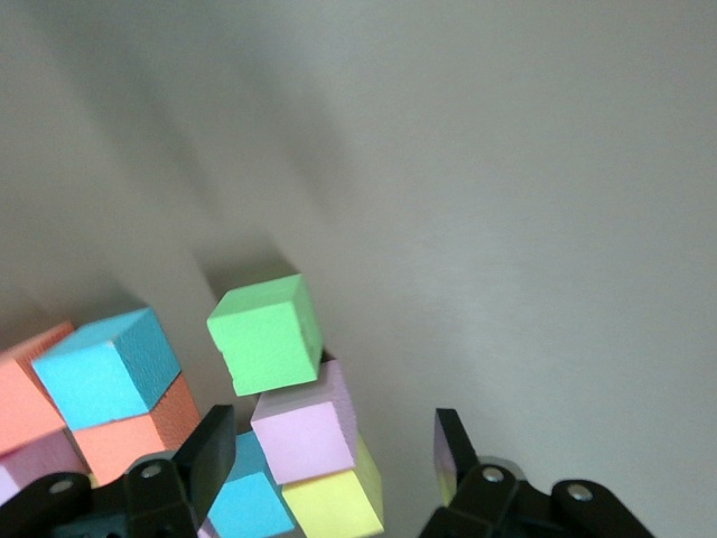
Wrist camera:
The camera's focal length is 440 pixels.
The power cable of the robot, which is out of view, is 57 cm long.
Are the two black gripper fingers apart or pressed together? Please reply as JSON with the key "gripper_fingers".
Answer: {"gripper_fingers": "apart"}
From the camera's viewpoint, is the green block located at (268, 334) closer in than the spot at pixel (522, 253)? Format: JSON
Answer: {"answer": true}
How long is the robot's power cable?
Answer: 57 cm
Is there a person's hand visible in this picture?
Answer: No, none is visible.
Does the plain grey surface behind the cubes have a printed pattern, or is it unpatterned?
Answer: Unpatterned
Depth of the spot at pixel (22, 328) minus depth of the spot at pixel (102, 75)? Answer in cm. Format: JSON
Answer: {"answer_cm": 5.7}
